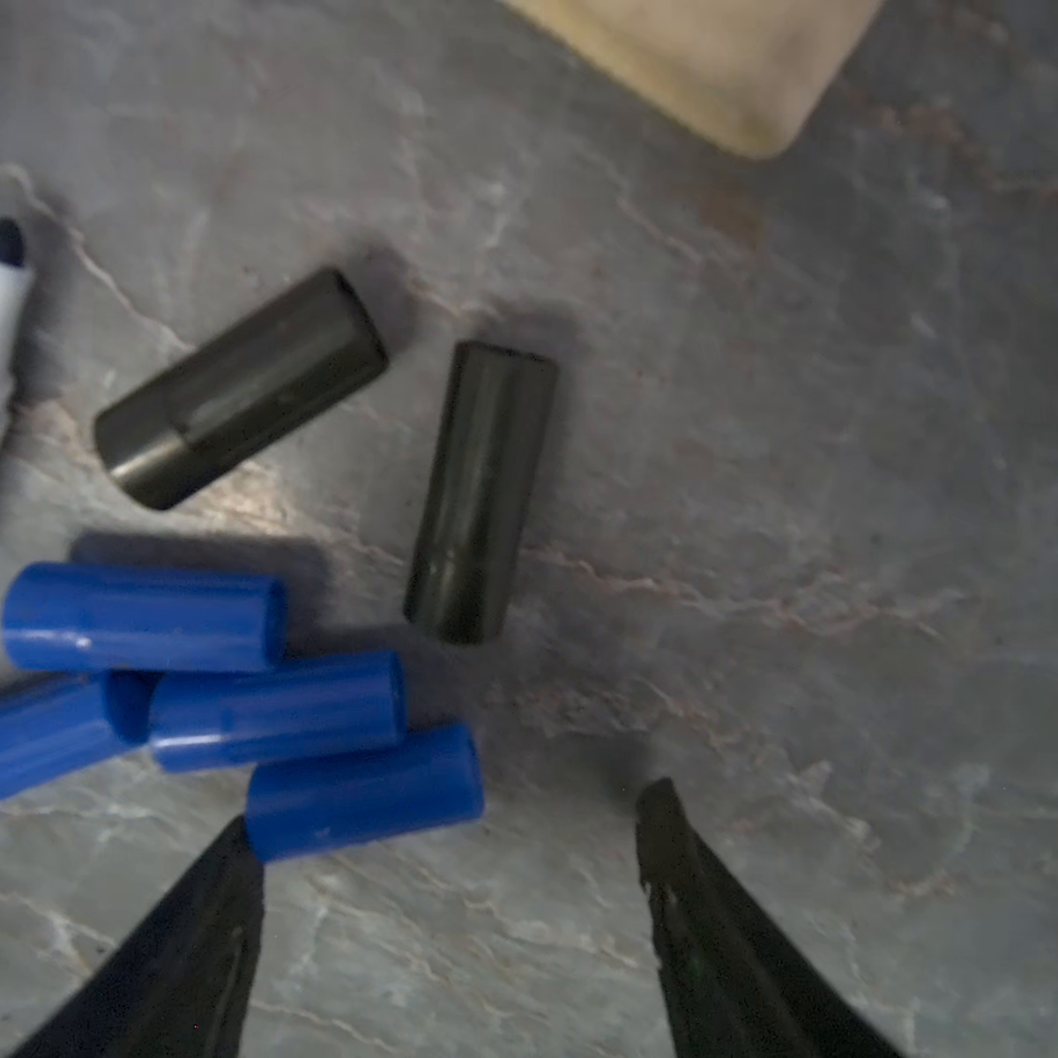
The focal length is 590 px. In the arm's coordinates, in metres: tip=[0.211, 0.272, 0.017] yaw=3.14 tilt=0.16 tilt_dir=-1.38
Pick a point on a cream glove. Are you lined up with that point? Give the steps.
Cream glove: at (725, 63)
Where the gripper would land: (449, 814)
Error right in the image: about 0.029 m
Error up in the image: about 0.100 m
Image right, in the arm's axes = (cos(yaw), sin(yaw)) = (cos(3.14), sin(3.14)) = (-1.000, 0.002)
Image up, in the arm's axes = (-sin(yaw), cos(yaw)) = (-0.002, -1.000)
Move = error right * image right + error up * image up = 0.029 * (-1.000, 0.002) + 0.100 * (-0.002, -1.000) = (-0.029, -0.100) m
Goal = tip + move = (0.211, 0.272) + (-0.029, -0.100) = (0.182, 0.172) m
Length of the move = sqrt((-0.029)^2 + (-0.100)^2) = 0.104 m
Lined up (within 0.02 m)? 0.104 >= 0.02, so no
